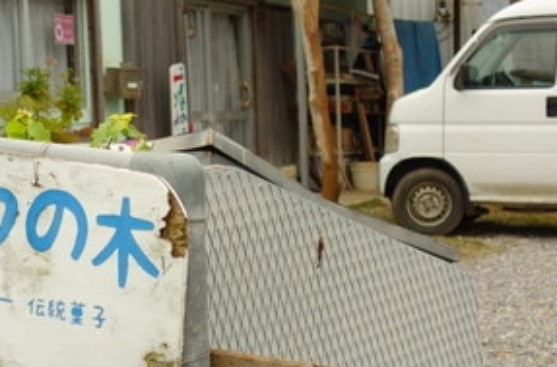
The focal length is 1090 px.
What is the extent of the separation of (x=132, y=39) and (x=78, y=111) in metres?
1.60

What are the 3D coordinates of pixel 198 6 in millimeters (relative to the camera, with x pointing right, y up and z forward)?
(-906, 2018, 12328)

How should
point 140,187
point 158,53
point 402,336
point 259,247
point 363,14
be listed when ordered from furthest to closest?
point 363,14, point 158,53, point 402,336, point 259,247, point 140,187

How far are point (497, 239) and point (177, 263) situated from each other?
891cm

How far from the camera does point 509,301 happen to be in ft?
24.2

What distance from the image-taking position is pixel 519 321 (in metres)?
6.82

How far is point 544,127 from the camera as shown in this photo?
9.69 metres

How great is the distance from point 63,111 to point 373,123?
7247 millimetres

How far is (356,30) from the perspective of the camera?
52.8 feet

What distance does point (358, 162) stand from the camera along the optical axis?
14.4 metres

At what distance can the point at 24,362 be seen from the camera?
5.42 feet

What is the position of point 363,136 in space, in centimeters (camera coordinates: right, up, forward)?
(113, 63, 1471)

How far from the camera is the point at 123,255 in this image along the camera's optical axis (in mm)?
1550

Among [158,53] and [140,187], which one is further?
[158,53]

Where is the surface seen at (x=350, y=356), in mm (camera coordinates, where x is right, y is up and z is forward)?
(145, -354, 2294)

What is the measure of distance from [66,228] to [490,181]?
8589 mm

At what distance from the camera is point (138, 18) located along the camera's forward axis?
1085 centimetres

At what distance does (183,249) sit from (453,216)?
28.6 ft

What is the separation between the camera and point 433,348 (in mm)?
2666

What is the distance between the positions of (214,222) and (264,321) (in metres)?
0.25

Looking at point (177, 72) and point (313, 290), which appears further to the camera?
point (177, 72)

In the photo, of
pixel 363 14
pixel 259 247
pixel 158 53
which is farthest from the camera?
pixel 363 14

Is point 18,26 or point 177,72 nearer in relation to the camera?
point 18,26
